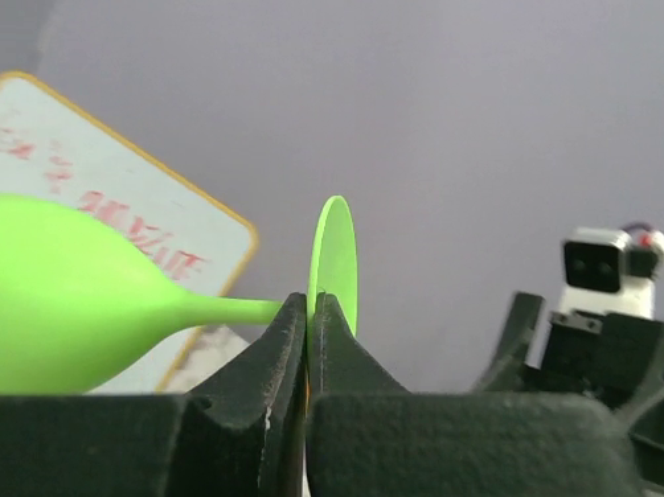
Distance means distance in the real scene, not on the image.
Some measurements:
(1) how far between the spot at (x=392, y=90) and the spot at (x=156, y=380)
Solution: 46.3 centimetres
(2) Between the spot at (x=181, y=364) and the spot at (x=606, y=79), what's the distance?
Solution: 66.7 centimetres
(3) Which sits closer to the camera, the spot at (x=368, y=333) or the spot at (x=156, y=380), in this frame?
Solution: The spot at (x=156, y=380)
